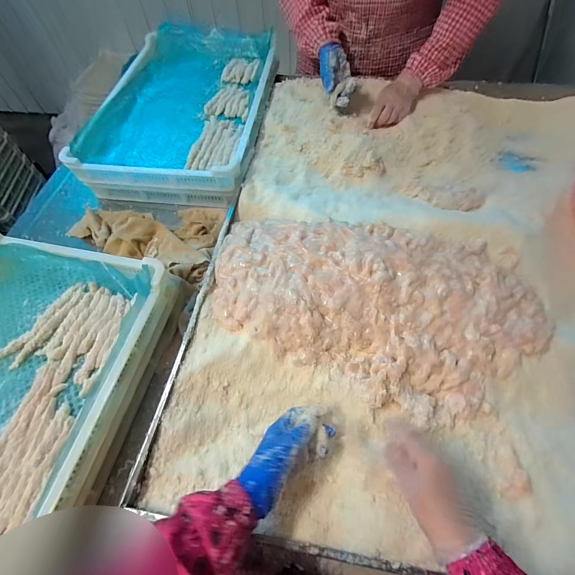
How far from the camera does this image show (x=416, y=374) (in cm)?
49.5

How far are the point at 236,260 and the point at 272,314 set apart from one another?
5.15 inches

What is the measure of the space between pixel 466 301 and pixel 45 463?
0.650 m

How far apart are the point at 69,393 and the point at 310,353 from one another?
37.1cm

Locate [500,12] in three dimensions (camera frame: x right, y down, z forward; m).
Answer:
(0.849, -1.096, 1.303)

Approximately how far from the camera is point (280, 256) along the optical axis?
1.821 feet

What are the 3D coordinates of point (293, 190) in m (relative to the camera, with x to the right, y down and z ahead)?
(0.014, -0.210, 0.707)

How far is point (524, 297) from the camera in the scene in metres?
0.540

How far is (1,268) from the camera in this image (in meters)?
0.621

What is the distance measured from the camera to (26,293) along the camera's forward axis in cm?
60.0

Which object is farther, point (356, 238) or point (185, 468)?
point (356, 238)

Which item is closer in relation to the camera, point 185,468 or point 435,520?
point 435,520

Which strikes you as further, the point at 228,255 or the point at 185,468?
the point at 228,255

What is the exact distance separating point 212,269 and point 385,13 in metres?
0.753

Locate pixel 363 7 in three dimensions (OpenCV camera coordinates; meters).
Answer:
(0.182, -0.666, 0.776)

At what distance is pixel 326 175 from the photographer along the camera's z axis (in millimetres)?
760

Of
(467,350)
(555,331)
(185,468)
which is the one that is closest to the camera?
(185,468)

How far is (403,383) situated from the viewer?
484 millimetres

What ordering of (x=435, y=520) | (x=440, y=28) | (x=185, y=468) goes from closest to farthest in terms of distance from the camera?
(x=435, y=520), (x=185, y=468), (x=440, y=28)

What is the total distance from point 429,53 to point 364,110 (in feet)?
0.635

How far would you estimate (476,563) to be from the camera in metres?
0.285

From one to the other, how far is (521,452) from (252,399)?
0.390 meters

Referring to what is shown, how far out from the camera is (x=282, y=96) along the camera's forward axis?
865 millimetres
